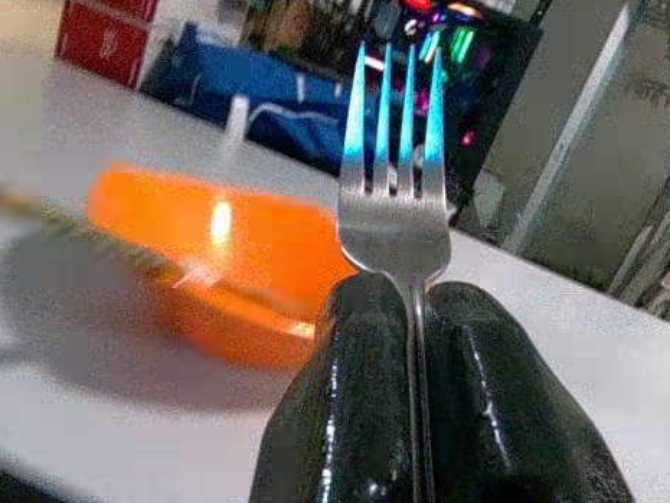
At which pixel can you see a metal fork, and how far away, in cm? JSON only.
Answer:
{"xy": [396, 205], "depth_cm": 12.6}

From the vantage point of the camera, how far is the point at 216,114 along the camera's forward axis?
0.88 metres

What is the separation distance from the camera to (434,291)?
0.09 m

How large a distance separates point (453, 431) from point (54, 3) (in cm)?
102.2

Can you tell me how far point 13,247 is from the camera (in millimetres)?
309

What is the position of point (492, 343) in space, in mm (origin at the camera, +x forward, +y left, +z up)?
(69, -19, -11)

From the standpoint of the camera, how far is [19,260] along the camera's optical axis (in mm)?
300

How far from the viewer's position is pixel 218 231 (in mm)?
369

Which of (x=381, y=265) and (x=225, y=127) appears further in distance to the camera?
(x=225, y=127)

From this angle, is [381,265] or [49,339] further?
[49,339]

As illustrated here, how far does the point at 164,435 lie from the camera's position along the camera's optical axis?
22.2 centimetres

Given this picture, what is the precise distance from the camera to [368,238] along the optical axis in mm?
121

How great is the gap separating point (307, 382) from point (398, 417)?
0.038ft

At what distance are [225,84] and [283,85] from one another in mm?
84

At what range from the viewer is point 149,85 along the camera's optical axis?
0.94 meters

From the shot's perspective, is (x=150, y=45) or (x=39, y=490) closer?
(x=39, y=490)

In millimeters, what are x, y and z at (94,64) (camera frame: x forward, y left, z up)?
(928, 375, 292)
